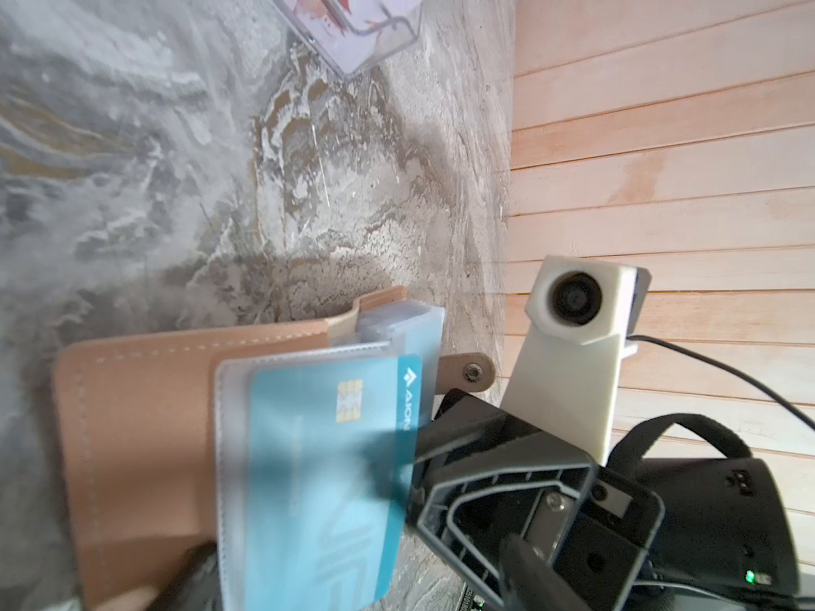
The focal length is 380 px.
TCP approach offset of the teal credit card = 0.016 m.
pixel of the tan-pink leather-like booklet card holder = 127,440
